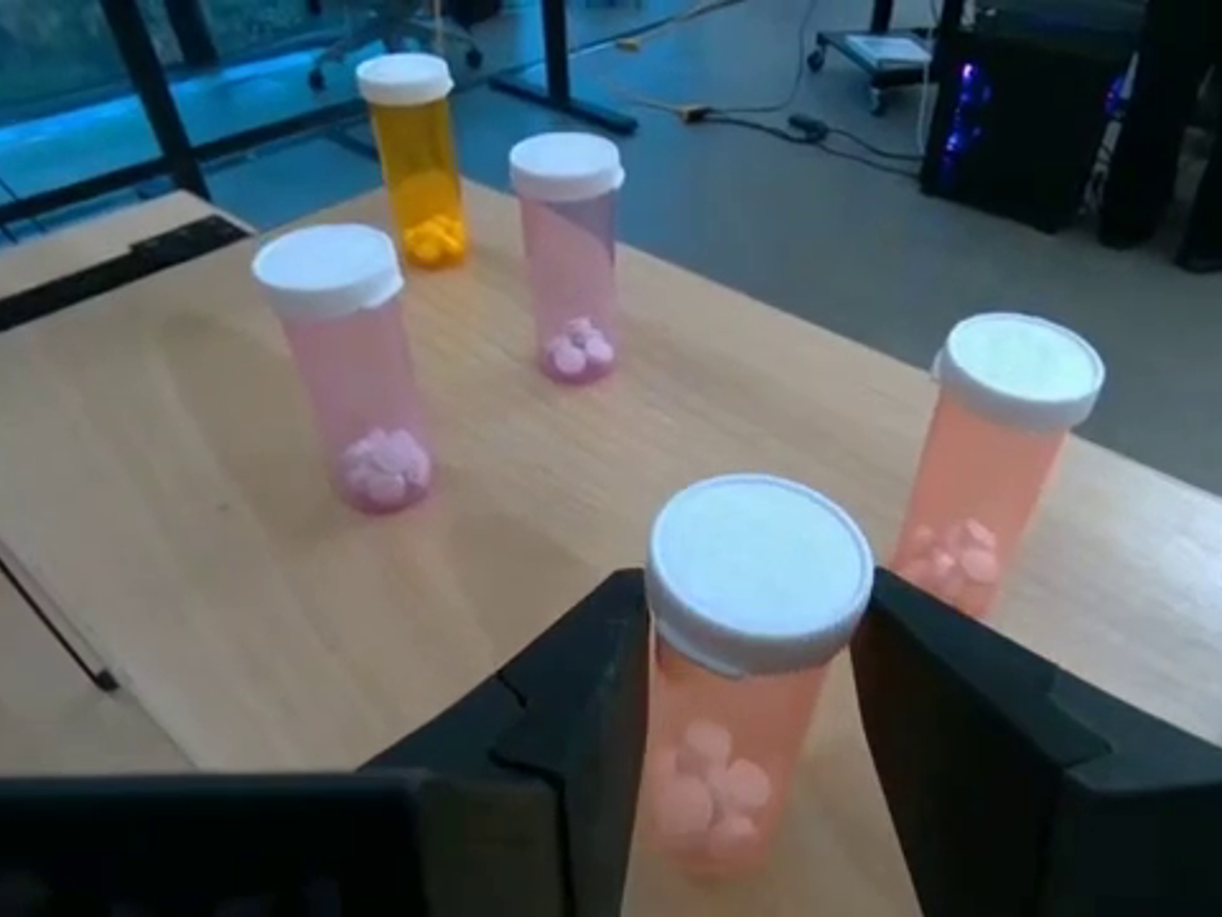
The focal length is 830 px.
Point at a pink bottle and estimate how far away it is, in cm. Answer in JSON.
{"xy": [324, 271], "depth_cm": 15.7}
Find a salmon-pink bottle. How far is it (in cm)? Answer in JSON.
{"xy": [1014, 368], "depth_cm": 13.6}
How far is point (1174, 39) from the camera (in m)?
2.04
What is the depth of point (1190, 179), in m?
2.45
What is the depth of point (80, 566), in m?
0.18
